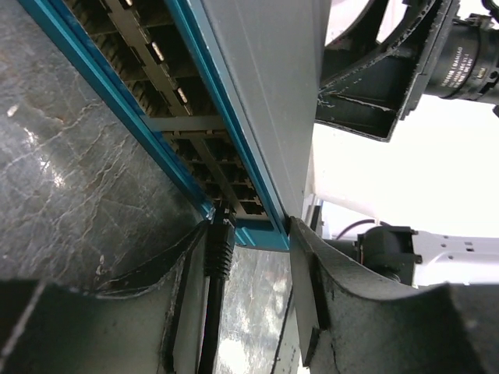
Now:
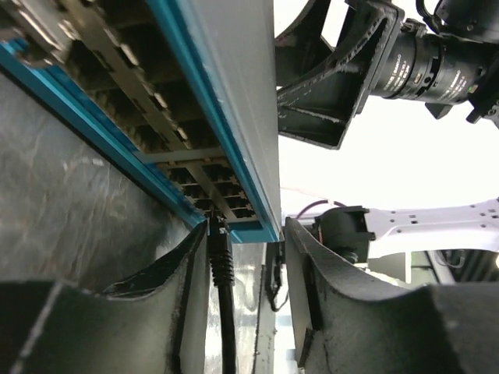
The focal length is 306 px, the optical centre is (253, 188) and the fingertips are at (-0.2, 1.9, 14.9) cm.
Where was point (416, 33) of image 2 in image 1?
[480, 26]
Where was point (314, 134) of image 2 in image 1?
[364, 126]
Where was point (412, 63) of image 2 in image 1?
[475, 57]
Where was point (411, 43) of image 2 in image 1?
[474, 36]
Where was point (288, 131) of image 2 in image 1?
[335, 122]
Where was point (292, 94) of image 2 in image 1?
[341, 82]
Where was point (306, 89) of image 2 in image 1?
[356, 77]
